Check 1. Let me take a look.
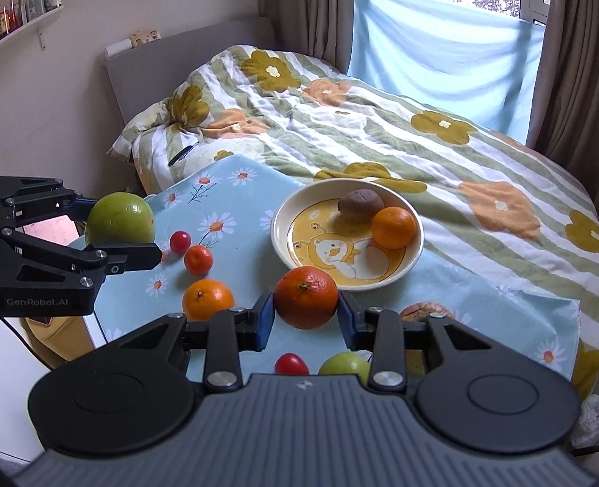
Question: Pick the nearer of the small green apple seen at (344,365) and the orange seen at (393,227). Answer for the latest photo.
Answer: the small green apple

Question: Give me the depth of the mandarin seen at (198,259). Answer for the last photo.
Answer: 13.3 in

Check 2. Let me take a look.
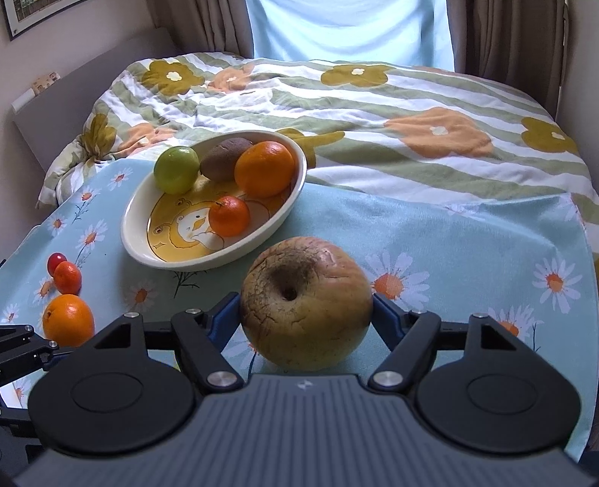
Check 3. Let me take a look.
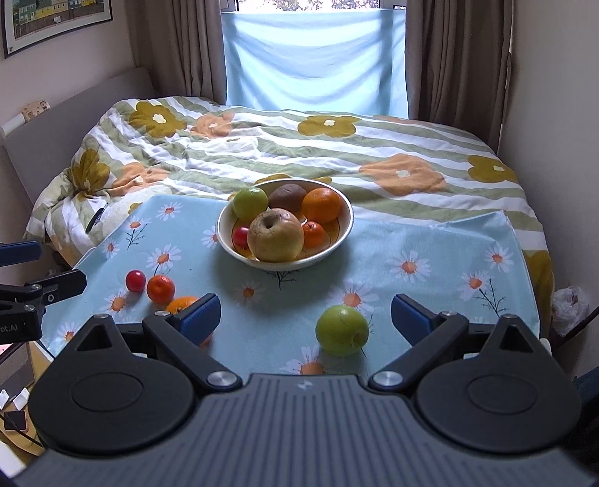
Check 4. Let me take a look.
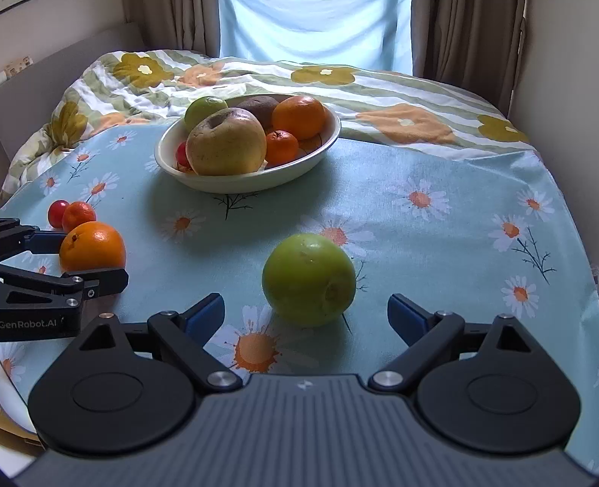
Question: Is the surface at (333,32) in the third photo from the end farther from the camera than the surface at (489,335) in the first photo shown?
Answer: yes

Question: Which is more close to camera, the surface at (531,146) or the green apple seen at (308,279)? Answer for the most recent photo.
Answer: the green apple seen at (308,279)

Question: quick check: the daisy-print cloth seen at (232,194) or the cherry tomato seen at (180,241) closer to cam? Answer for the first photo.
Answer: the cherry tomato

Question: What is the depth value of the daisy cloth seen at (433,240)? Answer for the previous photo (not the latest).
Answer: 15.3 in

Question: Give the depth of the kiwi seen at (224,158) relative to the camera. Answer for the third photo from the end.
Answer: 10.9 in

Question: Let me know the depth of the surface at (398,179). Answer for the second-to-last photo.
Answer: 32.2 in

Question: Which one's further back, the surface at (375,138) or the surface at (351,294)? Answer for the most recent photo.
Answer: the surface at (375,138)

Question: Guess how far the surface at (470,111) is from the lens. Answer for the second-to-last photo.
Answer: 45.3 in

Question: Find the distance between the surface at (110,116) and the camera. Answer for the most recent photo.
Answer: 32.3 in

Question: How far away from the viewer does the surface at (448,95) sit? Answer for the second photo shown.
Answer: 28.1 in

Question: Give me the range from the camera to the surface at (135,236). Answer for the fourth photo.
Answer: 8.7 in

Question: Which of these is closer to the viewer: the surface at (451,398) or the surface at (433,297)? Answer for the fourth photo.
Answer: the surface at (451,398)

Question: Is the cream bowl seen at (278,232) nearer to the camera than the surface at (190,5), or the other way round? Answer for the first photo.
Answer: the cream bowl seen at (278,232)

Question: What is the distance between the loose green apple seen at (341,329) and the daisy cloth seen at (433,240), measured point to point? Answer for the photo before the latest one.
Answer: 8.9 in

